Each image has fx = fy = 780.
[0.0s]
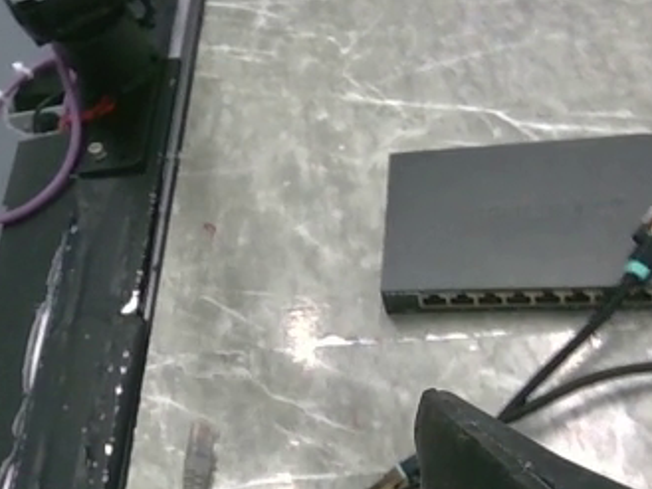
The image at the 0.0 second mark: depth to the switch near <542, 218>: 44.3 centimetres
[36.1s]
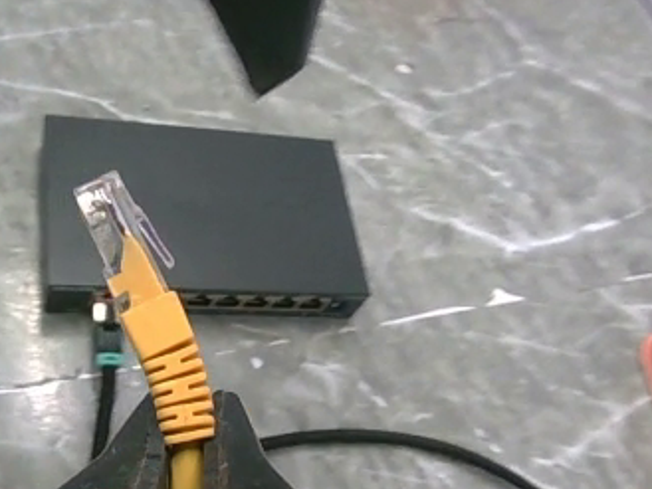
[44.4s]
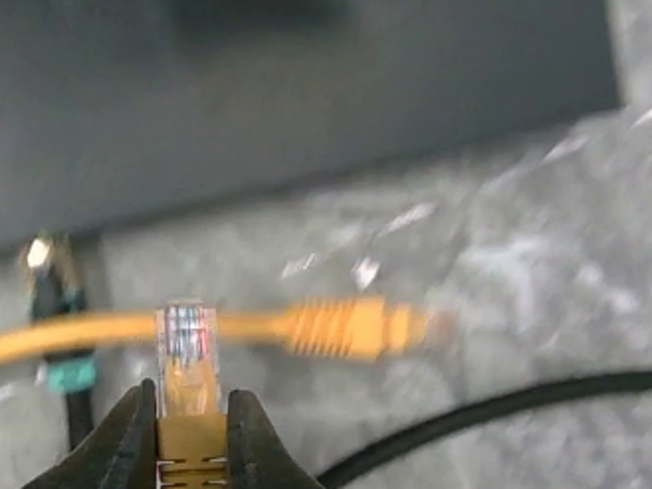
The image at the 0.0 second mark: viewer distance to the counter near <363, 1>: 61.9 centimetres
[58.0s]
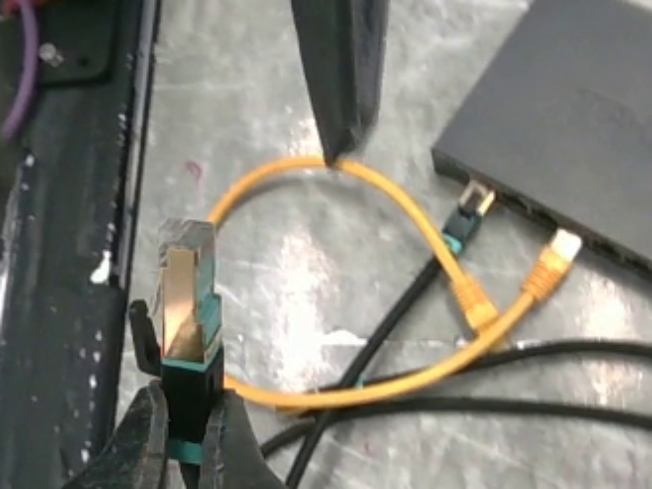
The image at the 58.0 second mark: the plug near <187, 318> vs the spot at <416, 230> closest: the plug near <187, 318>
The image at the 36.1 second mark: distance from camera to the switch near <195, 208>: 38.2 centimetres
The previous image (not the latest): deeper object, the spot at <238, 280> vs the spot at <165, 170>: the spot at <238, 280>
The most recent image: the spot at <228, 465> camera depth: 9.8 centimetres
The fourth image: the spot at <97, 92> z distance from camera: 44.6 centimetres
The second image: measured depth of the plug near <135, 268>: 11.5 centimetres
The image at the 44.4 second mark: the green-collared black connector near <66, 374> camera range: 17.1 centimetres
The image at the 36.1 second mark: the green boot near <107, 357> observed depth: 33.0 centimetres
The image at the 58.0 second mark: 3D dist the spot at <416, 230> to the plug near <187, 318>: 26.5 centimetres
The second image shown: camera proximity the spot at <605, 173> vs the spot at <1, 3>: the spot at <1, 3>
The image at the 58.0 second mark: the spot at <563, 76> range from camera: 36.7 centimetres
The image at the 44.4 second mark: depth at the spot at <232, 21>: 16.4 centimetres
